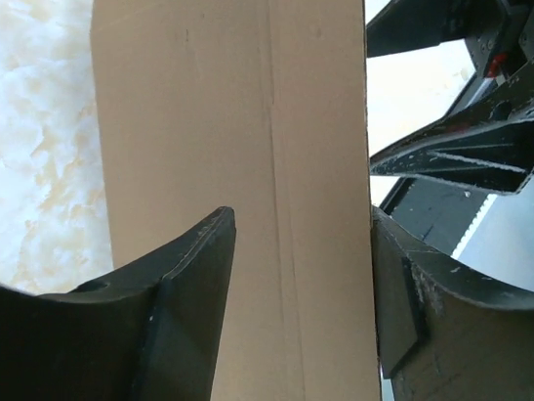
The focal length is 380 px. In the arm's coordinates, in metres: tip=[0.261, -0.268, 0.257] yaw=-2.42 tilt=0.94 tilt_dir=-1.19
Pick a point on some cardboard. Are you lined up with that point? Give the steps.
Cardboard: at (227, 34)
Where the gripper would land if it went straight down: (294, 215)
Offset right in the image ≈ -0.017 m
Offset up in the image ≈ 0.083 m
Image right, in the arm's axes = (cos(yaw), sin(yaw)) = (cos(-2.42), sin(-2.42)) = (-0.751, -0.661)
Image up, in the arm's axes = (-sin(yaw), cos(yaw)) = (0.661, -0.751)
Move = offset right × image right + offset up × image up = -0.017 × (-0.751, -0.661) + 0.083 × (0.661, -0.751) = (0.068, -0.051) m
Target = tip + move = (0.261, -0.268) + (0.068, -0.051) = (0.329, -0.319) m
Length of the move = √(0.068² + (-0.051)²) = 0.085 m
Lined up (within 0.02 m)? 0.085 ≥ 0.02, so no
